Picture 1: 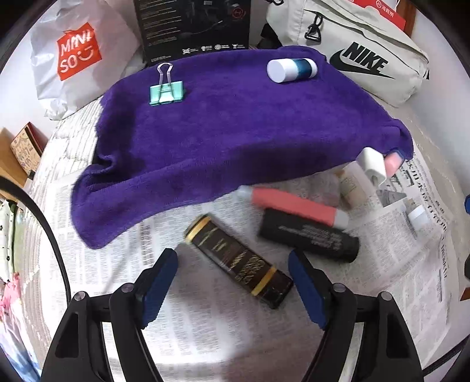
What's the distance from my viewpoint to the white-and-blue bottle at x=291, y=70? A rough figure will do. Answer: ~18 centimeters.
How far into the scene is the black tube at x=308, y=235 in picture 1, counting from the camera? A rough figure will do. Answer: ~11 centimeters.
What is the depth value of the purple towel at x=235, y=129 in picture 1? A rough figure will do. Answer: ~16 centimeters.
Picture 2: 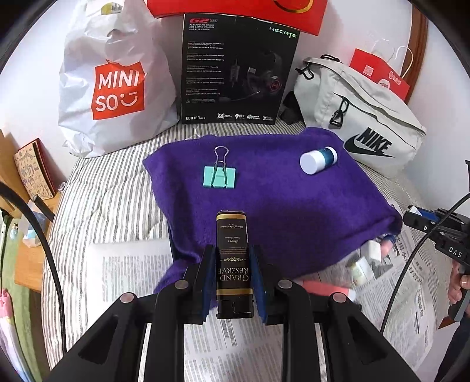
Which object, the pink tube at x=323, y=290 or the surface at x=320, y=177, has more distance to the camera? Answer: The surface at x=320, y=177.
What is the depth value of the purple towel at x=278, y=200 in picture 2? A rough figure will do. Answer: ~24 centimeters.
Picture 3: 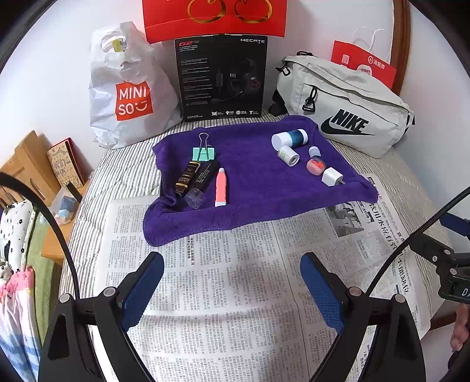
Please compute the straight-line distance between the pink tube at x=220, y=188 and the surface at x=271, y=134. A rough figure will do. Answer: ~19 centimeters.
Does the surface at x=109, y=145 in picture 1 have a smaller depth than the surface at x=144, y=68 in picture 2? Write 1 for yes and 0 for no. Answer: 1
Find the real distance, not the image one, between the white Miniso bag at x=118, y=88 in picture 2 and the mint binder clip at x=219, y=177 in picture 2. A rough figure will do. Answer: ~20 centimeters.
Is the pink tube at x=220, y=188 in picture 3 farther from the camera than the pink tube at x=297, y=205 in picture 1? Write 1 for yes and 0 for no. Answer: 1
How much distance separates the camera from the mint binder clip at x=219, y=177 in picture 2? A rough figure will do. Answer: ~24 centimeters.
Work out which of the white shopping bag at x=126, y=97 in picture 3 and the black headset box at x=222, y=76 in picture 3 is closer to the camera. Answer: The white shopping bag.
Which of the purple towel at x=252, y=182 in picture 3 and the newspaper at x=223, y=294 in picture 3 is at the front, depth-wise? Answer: The newspaper.
